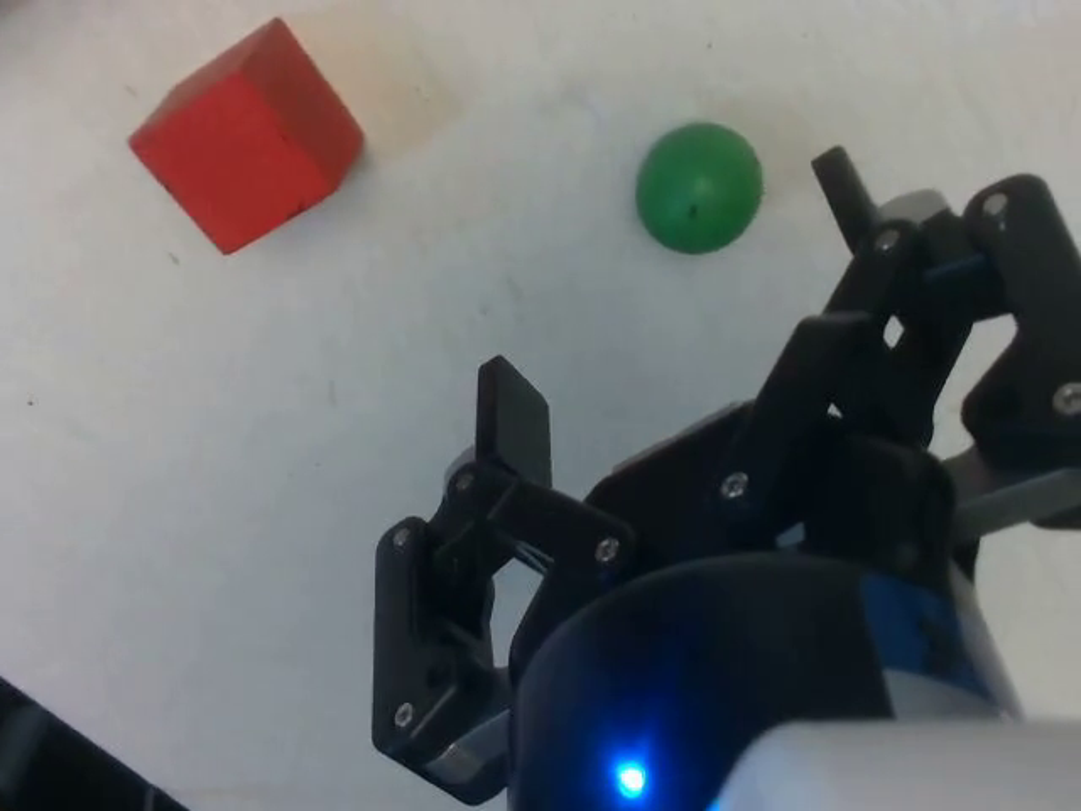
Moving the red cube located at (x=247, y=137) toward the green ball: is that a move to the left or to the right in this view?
Right

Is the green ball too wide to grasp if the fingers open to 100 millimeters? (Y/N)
N

